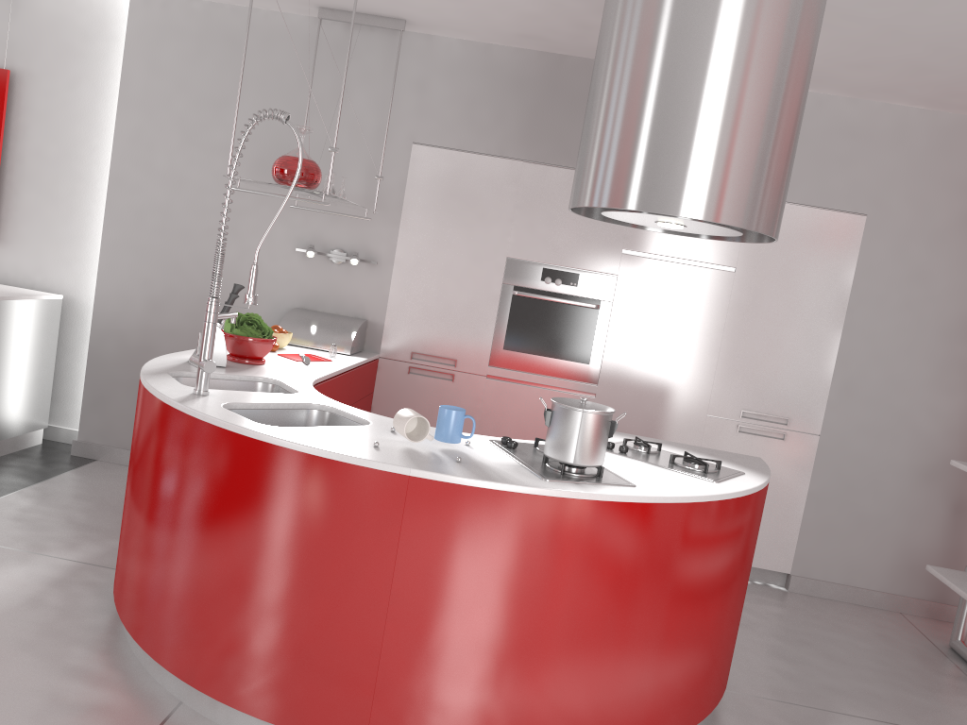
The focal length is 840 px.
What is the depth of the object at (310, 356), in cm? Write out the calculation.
Endpoints: (277, 355), (331, 360)
Physical size ~ 25.6 cm
Size in pixels = sqrt((331 - 277)**2 + (360 - 355)**2) = 54 px
Distance from the camera = focal length * physical size / size in pixels = 840 * 25.6 / 54 = 398.2 cm
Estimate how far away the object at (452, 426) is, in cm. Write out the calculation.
Endpoints: (436, 424), (475, 424)
Physical size ~ 11.7 cm
Size in pixels = 475 - 436 = 39 px
Distance from the camera = focal length * physical size / size in pixels = 840 * 11.7 / 39 = 252.0 cm
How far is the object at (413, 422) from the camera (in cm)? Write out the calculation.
Endpoints: (394, 416), (428, 433)
Physical size ~ 11.2 cm
Size in pixels = sqrt((428 - 394)**2 + (433 - 416)**2) = 38 px
Distance from the camera = focal length * physical size / size in pixels = 840 * 11.2 / 38 = 247.6 cm
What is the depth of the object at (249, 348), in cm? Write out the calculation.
Endpoints: (224, 337), (275, 343)
Physical size ~ 21.4 cm
Size in pixels = sqrt((275 - 224)**2 + (343 - 337)**2) = 51 px
Distance from the camera = focal length * physical size / size in pixels = 840 * 21.4 / 51 = 352.5 cm
